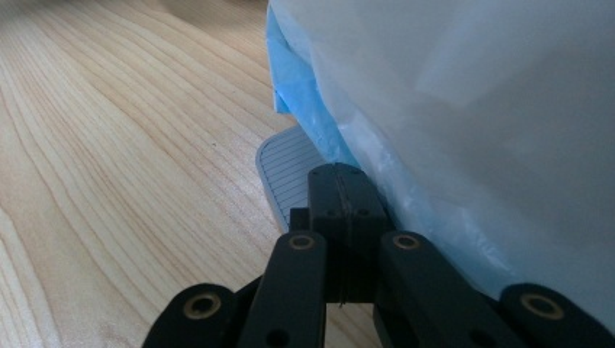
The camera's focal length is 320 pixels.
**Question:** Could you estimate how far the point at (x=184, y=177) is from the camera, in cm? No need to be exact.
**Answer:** 14

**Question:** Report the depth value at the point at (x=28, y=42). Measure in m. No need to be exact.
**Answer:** 0.22

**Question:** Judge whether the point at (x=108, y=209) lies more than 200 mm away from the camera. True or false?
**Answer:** false

